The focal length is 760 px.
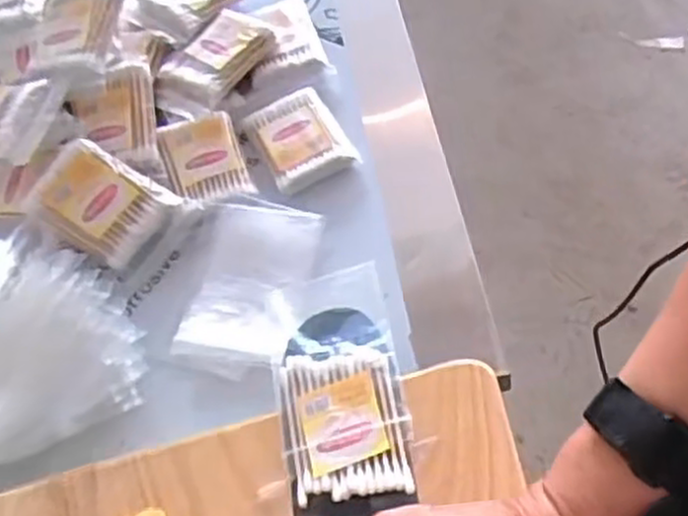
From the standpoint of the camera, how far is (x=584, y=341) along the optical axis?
3.044 ft

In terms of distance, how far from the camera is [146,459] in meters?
0.432

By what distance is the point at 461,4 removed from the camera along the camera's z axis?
49.54 inches

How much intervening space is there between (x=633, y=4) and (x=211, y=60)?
81.8 centimetres

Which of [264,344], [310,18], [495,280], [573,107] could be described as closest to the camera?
[264,344]

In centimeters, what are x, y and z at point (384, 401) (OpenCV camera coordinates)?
(2.3, 7.4, 41.1)

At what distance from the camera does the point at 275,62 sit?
592mm

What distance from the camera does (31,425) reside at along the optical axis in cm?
48.9

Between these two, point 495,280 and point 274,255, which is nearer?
point 274,255

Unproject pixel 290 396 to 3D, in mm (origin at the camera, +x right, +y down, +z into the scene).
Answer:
(-25, 72, 428)

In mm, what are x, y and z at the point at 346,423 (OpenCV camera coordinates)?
(4, 84, 410)

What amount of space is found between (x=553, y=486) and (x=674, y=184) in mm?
804

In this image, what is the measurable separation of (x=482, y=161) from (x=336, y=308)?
2.286ft

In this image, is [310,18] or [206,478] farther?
[310,18]

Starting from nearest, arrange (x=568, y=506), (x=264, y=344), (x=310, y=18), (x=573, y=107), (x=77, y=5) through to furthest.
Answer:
(x=568, y=506) < (x=264, y=344) < (x=77, y=5) < (x=310, y=18) < (x=573, y=107)

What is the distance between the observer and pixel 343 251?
20.93 inches

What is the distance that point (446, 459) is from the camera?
393mm

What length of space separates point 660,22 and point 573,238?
402 mm

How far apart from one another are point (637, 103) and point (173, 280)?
79.0cm

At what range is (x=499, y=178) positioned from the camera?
1.081 metres

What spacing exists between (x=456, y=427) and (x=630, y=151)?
2.531 ft

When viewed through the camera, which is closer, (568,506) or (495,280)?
(568,506)

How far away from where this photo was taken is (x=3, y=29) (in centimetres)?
58.7
